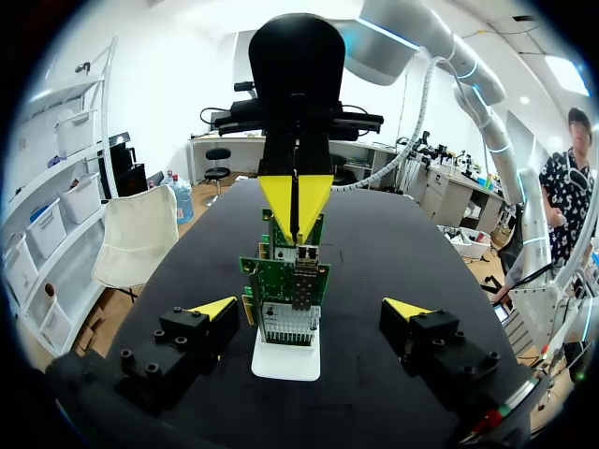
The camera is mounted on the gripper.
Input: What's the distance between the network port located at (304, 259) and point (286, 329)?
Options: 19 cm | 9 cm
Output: 9 cm
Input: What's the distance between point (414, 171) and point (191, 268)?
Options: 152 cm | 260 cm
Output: 260 cm
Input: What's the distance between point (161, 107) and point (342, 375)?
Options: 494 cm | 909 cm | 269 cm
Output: 269 cm
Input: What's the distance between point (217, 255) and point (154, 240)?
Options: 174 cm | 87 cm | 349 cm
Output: 87 cm
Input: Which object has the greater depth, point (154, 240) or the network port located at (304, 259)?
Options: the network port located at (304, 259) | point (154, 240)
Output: point (154, 240)
